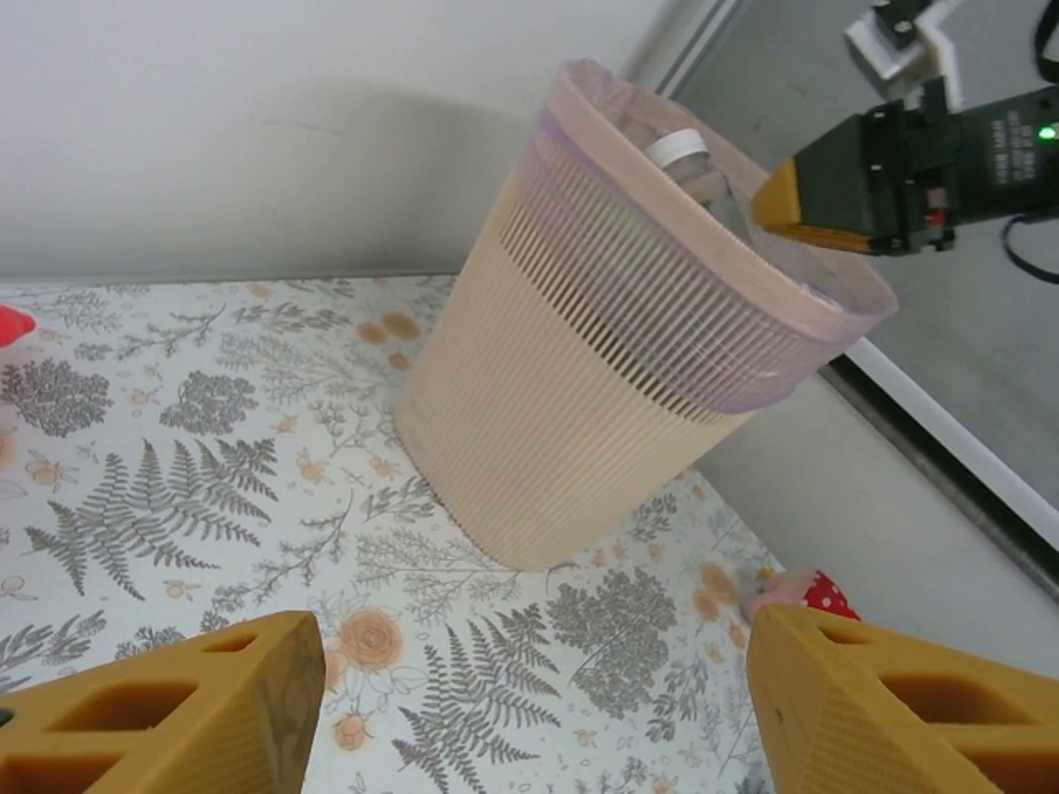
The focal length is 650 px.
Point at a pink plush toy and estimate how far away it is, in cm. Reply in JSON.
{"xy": [806, 588], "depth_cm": 59.4}
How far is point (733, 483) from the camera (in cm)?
87.8
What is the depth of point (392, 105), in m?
0.606
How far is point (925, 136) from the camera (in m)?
0.309
